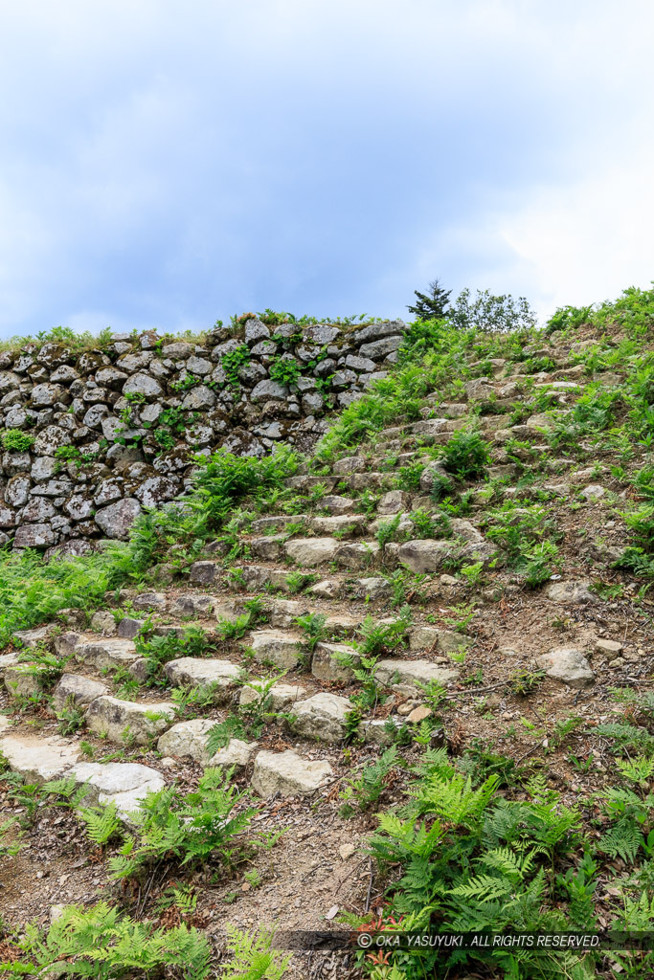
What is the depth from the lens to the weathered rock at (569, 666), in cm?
332.8
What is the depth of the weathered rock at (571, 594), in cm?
397.3
